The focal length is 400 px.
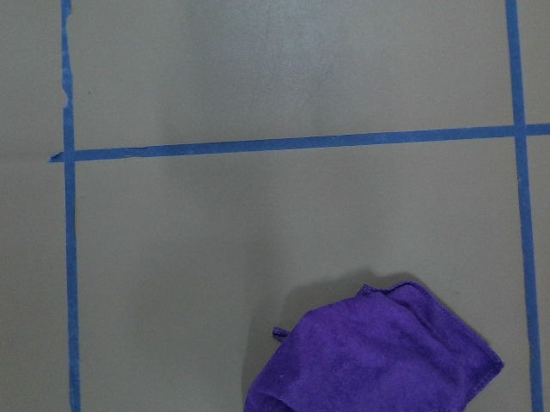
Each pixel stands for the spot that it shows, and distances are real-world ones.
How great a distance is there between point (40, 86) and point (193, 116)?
14.4cm

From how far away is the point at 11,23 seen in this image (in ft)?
1.193

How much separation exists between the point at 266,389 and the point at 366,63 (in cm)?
28.0

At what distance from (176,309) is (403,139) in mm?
248

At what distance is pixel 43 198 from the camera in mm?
357

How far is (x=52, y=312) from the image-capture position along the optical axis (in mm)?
354

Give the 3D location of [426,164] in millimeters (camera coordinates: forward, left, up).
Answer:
(344, -130, 35)

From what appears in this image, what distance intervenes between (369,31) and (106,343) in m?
0.361

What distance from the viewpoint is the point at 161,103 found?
35.6 cm

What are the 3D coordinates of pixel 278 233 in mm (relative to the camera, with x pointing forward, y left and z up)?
(348, -2, -26)

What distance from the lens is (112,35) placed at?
0.359 meters

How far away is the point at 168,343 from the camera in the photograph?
350 millimetres

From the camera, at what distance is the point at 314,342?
1.001ft

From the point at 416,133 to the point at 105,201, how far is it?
0.281 meters

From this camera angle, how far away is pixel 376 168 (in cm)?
34.6

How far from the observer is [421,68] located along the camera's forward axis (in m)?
0.347

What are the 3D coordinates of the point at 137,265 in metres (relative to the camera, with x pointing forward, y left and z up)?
(0.353, 0.123, -0.054)

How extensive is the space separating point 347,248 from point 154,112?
0.210m
